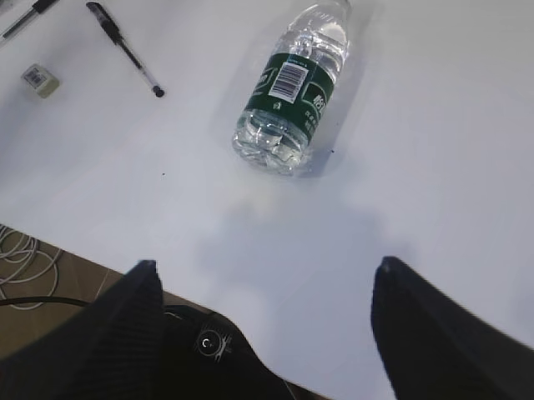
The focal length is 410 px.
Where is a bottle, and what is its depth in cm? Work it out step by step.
Position in the image: (279, 120)
Edge pixels: (265, 68), (330, 96)
Apparent size = √((330 - 265)² + (96 - 68)²) = 71 px
Physical size ≈ 5.8 cm
Depth = focal length × physical size / apparent size = 410 × 5.8 / 71 = 33.5 cm
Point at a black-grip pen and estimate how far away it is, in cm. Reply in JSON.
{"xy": [104, 18], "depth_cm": 43.8}
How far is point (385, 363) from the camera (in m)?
0.109
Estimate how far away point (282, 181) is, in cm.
35.4
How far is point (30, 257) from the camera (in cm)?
120.4
